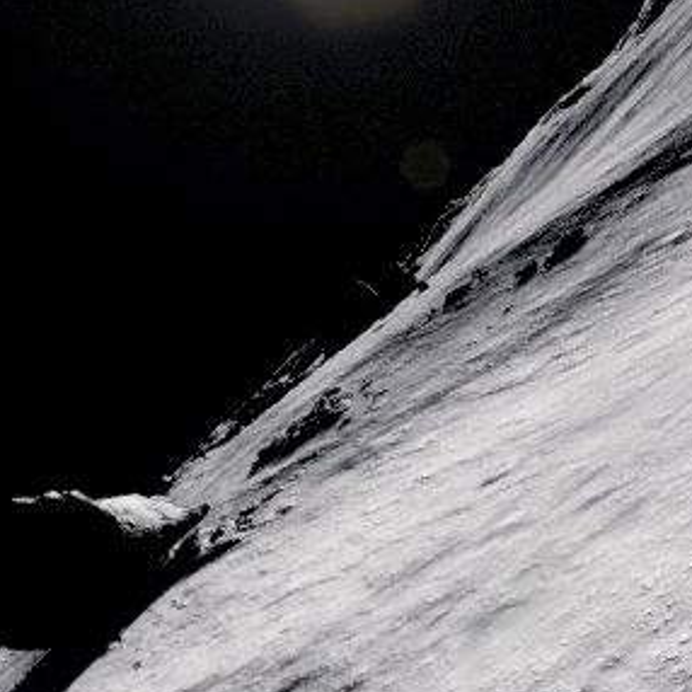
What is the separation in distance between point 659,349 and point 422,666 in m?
9.40

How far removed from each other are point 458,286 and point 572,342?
24.5 meters

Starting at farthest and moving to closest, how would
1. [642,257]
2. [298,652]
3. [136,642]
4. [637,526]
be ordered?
[642,257]
[136,642]
[298,652]
[637,526]

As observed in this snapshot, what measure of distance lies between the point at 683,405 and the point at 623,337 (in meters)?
9.57

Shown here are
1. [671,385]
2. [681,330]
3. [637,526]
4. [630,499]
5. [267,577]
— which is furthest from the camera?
[267,577]

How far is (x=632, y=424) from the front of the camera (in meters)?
11.8

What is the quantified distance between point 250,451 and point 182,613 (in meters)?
23.2

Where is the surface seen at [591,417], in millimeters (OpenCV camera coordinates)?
(4657, 1290, 14162)

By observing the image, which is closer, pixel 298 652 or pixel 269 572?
pixel 298 652

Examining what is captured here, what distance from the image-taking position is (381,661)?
1000 centimetres

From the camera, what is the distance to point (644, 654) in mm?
5680

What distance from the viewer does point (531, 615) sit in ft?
25.9

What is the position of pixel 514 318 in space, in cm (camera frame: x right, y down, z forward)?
(761, -134, 3359)

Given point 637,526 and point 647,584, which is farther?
point 637,526

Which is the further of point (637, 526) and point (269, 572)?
point (269, 572)

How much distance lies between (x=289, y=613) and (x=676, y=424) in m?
8.98

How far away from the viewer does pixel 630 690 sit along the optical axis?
5.43 m

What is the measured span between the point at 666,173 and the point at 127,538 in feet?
99.1

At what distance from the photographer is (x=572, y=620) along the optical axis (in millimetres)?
7072

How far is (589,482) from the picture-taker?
10.5m

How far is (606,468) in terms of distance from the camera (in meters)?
10.5

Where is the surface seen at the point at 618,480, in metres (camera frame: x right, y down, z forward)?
(3.52, 1.68, 9.70)

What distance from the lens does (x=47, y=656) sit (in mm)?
30801
